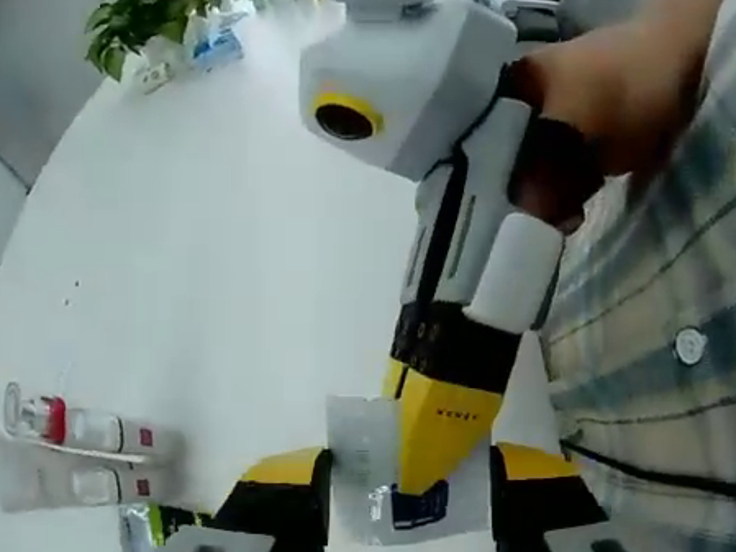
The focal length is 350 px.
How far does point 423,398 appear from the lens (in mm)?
90

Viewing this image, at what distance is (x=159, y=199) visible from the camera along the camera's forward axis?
1.384 feet

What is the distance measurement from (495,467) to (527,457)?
0.011 metres

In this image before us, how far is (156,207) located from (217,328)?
0.235 m

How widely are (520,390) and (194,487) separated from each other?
299 mm

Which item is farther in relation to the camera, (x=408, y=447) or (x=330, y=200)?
(x=330, y=200)

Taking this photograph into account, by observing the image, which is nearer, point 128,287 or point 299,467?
point 299,467

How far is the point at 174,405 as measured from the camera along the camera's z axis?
0.926 feet

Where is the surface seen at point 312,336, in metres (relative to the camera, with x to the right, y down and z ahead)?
(-0.048, 0.051, 0.292)

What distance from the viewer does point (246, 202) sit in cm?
37.9

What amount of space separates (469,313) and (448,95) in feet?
0.215

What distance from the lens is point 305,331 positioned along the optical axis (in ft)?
0.966

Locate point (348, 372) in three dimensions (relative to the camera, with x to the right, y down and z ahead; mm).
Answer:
(-17, 78, 272)

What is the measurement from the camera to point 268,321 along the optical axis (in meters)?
0.305

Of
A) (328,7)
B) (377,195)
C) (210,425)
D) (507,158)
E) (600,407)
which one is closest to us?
(507,158)

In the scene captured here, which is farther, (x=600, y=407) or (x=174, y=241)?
(x=174, y=241)

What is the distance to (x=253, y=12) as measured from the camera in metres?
0.780

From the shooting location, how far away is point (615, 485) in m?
0.138

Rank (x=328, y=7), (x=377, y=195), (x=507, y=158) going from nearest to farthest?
(x=507, y=158) → (x=377, y=195) → (x=328, y=7)

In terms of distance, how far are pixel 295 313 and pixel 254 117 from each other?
0.333 meters

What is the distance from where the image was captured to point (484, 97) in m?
0.095

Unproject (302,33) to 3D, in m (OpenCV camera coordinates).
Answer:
(-0.154, -0.519, 0.602)

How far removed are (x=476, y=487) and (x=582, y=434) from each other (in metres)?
0.147
